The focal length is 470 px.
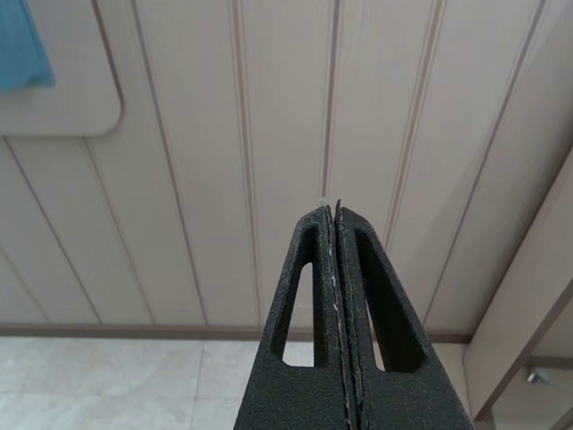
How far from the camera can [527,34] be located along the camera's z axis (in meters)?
0.549

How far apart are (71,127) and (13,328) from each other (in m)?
0.582

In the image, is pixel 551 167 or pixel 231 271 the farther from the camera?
pixel 231 271

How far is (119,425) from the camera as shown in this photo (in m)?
0.853

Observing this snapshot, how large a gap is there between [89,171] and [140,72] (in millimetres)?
189

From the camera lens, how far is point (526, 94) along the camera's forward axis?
601mm

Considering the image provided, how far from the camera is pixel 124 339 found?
0.978 m

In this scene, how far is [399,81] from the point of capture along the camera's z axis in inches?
23.30

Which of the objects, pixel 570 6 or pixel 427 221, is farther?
pixel 427 221

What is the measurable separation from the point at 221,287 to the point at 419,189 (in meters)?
0.408

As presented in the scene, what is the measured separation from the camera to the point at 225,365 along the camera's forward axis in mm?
939

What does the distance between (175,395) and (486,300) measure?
63.1 cm

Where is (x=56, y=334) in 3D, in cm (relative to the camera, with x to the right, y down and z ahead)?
(-49.1, 25.6, 98.2)

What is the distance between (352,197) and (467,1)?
1.012ft

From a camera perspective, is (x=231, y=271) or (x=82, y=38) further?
(x=231, y=271)

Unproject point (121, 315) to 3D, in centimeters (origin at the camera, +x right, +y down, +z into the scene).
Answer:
(-33.6, 20.7, 94.5)

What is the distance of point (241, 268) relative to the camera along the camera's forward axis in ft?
2.757

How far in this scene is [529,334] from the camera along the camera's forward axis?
68.7 cm

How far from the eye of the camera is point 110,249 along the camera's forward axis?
0.809m

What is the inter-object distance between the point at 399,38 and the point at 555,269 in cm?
37.7

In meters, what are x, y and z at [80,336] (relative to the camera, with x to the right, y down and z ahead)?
(-0.437, 0.258, 0.980)

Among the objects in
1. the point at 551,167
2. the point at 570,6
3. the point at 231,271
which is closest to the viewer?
the point at 570,6

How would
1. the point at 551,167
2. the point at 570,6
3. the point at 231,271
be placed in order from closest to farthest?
the point at 570,6 < the point at 551,167 < the point at 231,271
